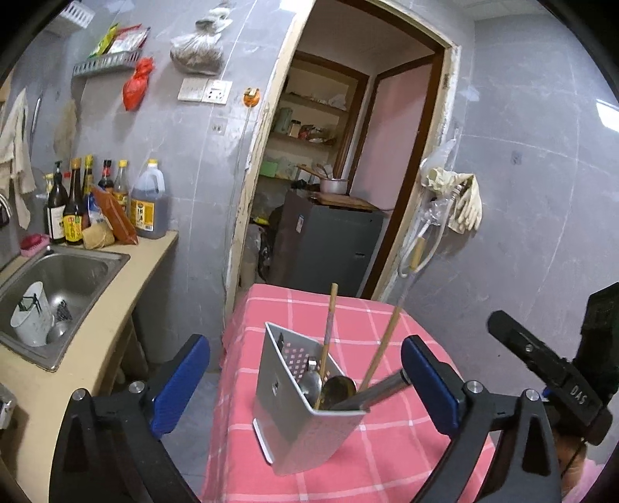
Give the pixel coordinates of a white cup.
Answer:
(31,317)

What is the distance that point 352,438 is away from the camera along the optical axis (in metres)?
0.28

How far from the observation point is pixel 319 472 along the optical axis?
224 millimetres

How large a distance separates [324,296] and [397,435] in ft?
1.28

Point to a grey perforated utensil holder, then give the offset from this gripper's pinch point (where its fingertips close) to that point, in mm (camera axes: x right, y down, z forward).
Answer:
(302, 406), offset (-2, 67, 25)

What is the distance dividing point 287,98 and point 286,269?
1.50 metres

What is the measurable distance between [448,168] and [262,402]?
1115 millimetres

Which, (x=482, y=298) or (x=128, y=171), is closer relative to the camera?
(x=128, y=171)

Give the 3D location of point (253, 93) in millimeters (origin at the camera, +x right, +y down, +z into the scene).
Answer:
(-165, -559, 594)

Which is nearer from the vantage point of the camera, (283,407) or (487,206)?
(283,407)

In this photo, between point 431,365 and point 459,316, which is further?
point 459,316

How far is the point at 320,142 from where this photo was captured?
1.93 metres

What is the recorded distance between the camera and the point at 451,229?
35.00 inches

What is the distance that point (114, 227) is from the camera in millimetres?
525

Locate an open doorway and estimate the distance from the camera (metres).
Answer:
[348, 155], 1.914 metres

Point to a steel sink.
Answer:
[66, 279]

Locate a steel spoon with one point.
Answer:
(312, 381)

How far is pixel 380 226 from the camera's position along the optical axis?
1414mm

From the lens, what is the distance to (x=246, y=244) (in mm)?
1762

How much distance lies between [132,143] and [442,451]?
1142 mm

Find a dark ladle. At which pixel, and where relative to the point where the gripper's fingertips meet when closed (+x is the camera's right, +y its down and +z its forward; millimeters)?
(339,387), offset (35, 86, 91)

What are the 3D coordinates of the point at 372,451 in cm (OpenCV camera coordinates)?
(9.7, 26.6, 26.2)

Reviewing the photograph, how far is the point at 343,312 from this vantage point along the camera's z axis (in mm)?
572
